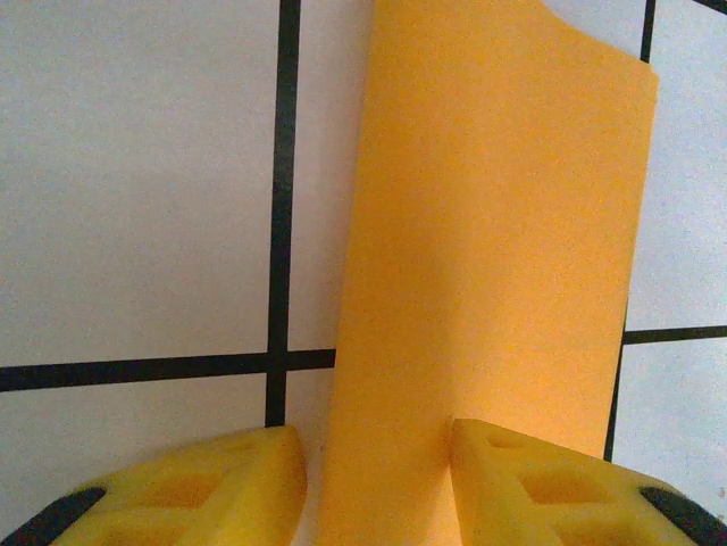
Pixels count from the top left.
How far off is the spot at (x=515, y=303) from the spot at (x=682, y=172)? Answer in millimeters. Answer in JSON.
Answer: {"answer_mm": 69}
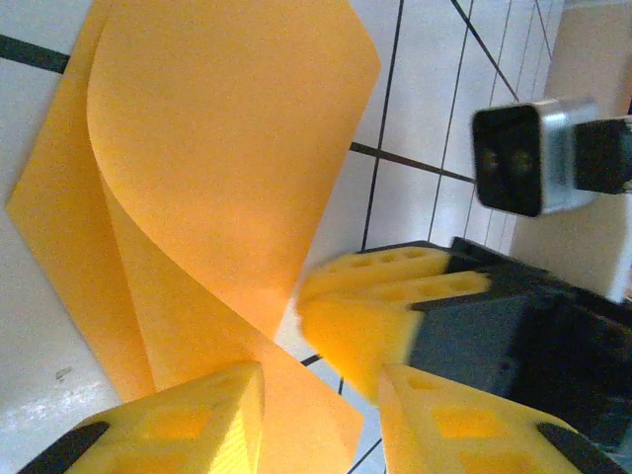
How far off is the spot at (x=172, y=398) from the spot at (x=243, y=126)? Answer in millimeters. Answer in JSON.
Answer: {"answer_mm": 81}
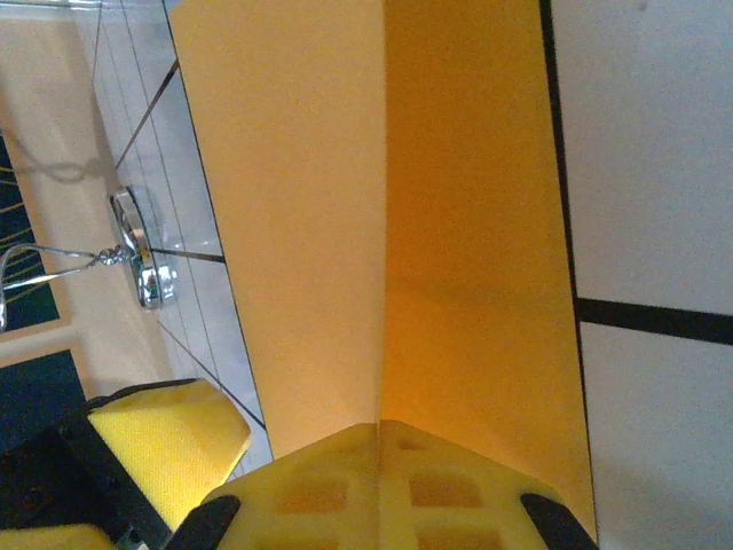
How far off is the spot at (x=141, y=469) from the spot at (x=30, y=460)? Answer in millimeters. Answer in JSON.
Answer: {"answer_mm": 39}
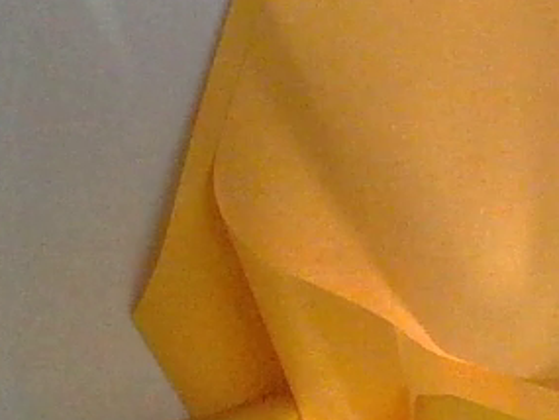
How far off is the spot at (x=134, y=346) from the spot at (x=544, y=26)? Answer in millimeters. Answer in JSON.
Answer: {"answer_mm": 65}
